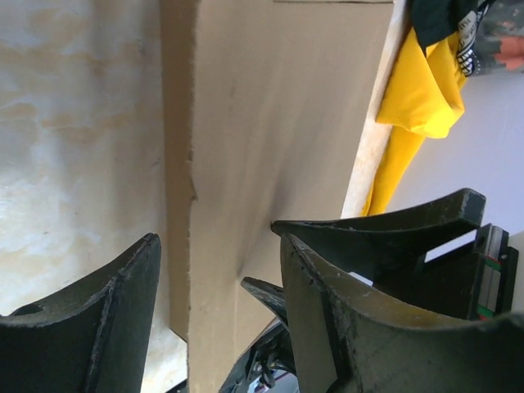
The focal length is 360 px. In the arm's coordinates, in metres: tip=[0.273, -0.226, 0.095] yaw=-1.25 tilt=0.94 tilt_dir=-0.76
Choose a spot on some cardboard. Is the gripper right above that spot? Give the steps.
Cardboard: at (270, 63)
Where the gripper would land: (104, 187)
Error right in the image ≈ 0.066 m
Error up in the image ≈ 0.063 m
Image right, in the arm's axes = (cos(yaw), sin(yaw)) = (cos(-1.25), sin(-1.25)) = (0.315, -0.949)
Image up, in the arm's axes = (-sin(yaw), cos(yaw)) = (0.949, 0.315)
Move = error right * image right + error up * image up = 0.066 * (0.315, -0.949) + 0.063 * (0.949, 0.315) = (0.081, -0.043) m
Target = tip + move = (0.273, -0.226) + (0.081, -0.043) = (0.354, -0.269) m
Length of the move = sqrt(0.081^2 + (-0.043)^2) = 0.092 m
Lined up (within 0.02 m)? 0.092 >= 0.02, so no
